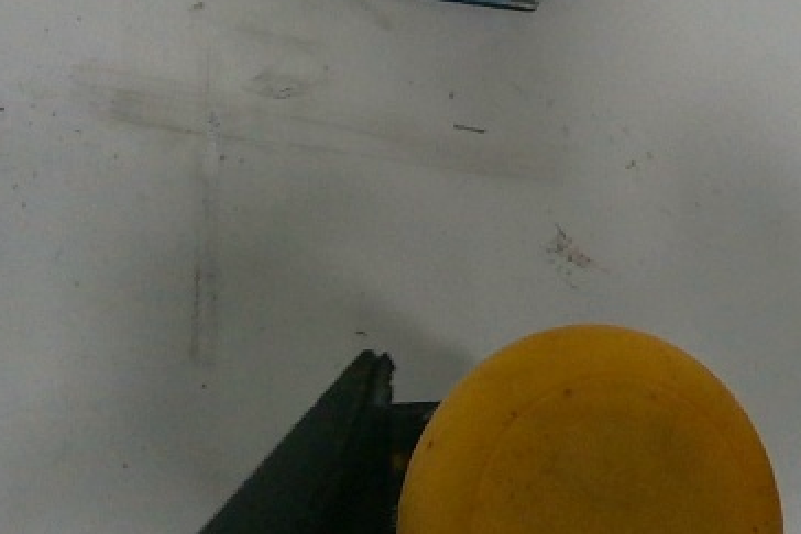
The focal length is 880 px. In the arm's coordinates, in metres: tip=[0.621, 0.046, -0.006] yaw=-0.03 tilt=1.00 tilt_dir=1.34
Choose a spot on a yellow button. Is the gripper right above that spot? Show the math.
Yellow button: pixel (590, 504)
Going straight down, the gripper lands at: (590, 358)
Error right in the image ≈ -0.007 m
Error up in the image ≈ -0.016 m
Image right, in the arm's axes = (cos(yaw), sin(yaw)) = (cos(-0.03), sin(-0.03)) = (1.000, -0.030)
Image up, in the arm's axes = (-sin(yaw), cos(yaw)) = (0.030, 1.000)
Move = error right × image right + error up × image up = -0.007 × (1.000, -0.030) + (-0.016) × (0.030, 1.000) = (-0.007, -0.016) m
Goal = tip + move = (0.621, 0.046) + (-0.007, -0.016) = (0.614, 0.030) m
Distance to move = √((-0.007)² + (-0.016)²) = 0.017 m
Lined up (within 0.02 m)? 0.017 < 0.02, so yes
